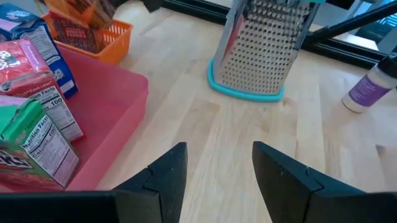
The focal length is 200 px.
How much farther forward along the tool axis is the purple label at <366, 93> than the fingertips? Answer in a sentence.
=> That'd be 262 mm.
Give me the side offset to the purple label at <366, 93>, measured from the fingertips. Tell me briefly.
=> Should be 295 mm right.
